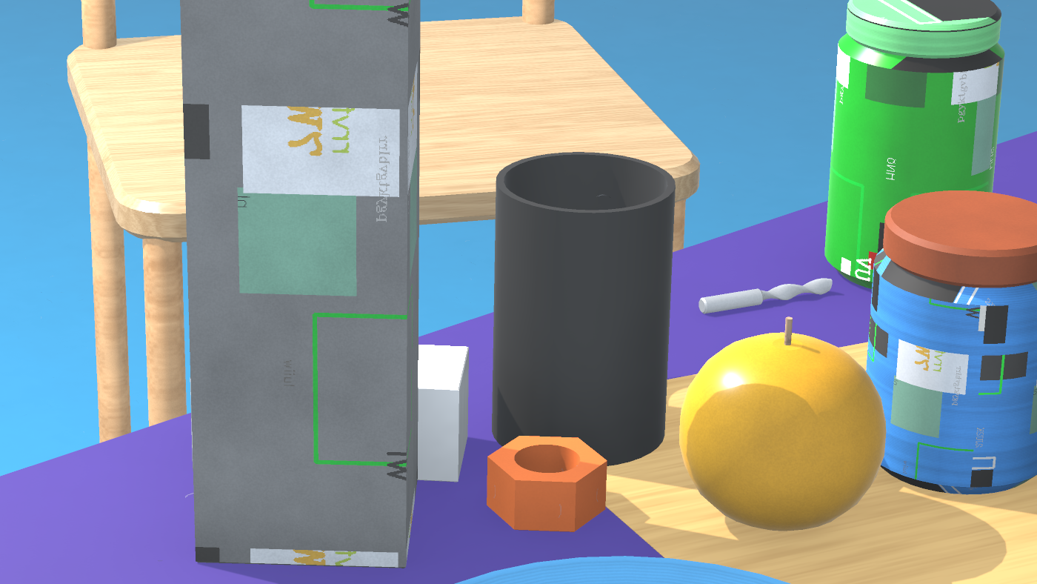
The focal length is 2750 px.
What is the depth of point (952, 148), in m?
1.20
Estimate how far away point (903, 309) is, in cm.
102.6
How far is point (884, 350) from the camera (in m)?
1.04
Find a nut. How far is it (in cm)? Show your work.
Location: (547, 483)
Endpoints: (487, 481), (605, 485)
Size in the image = sqrt((605 - 487)**2 + (485 - 481)**2) = 118 px
Real size ~ 4.4 cm
Depth = focal length * real size / size in the image = 2750 * 4.4 / 118 = 102.5 cm
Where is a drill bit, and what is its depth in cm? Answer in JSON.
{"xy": [761, 296], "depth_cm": 121.5}
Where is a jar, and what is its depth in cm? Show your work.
Location: (957, 341)
Endpoints: (951, 190), (951, 493)
Size in the image = 493 - 190 = 303 px
Real size ~ 11.6 cm
Depth = focal length * real size / size in the image = 2750 * 11.6 / 303 = 105.3 cm
